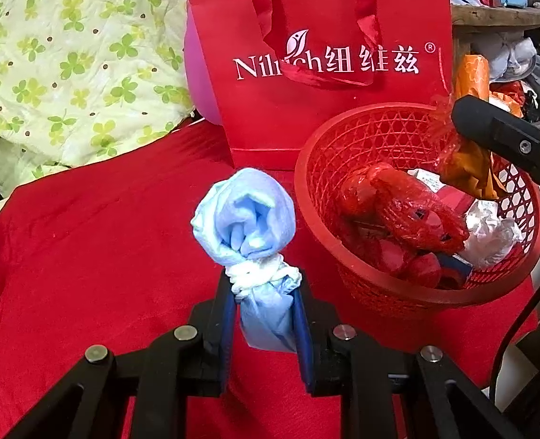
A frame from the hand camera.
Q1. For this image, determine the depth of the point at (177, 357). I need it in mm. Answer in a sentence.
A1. From where the picture was taken, the point at (177, 357) is about 67mm away.

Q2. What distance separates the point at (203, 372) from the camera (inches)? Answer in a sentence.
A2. The point at (203, 372) lies at roughly 2.7in from the camera.

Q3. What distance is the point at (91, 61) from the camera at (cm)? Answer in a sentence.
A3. The camera is separated from the point at (91, 61) by 76.0cm.

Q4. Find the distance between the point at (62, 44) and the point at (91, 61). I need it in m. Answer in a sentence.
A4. The vector from the point at (62, 44) to the point at (91, 61) has a length of 0.140m.

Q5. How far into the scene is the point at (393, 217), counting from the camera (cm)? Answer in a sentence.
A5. From where the picture was taken, the point at (393, 217) is about 21.8cm away.

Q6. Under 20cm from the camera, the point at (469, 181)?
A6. Yes.

